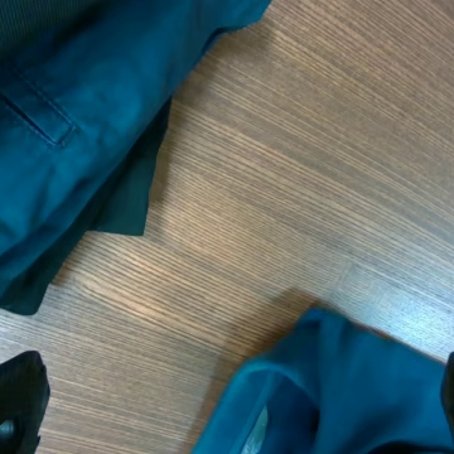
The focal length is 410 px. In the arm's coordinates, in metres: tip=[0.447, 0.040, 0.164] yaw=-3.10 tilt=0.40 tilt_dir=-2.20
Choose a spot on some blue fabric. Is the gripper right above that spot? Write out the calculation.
Blue fabric: pixel (343, 386)
Going straight down, the gripper lands at: (177, 240)
Error right in the picture ≈ 0.110 m
Error up in the picture ≈ -0.103 m
Picture right, in the arm's axes = (cos(yaw), sin(yaw)) = (cos(-3.10), sin(-3.10)) = (-0.999, -0.042)
Picture up, in the arm's axes = (-sin(yaw), cos(yaw)) = (0.042, -0.999)
Move = error right × picture right + error up × picture up = 0.110 × (-0.999, -0.042) + (-0.103) × (0.042, -0.999) = (-0.114, 0.098) m
Target = tip + move = (0.447, 0.040) + (-0.114, 0.098) = (0.333, 0.138) m
Distance to move = √((-0.114)² + 0.098²) = 0.150 m
Lined up (within 0.02 m)? 0.150 ≥ 0.02, so no
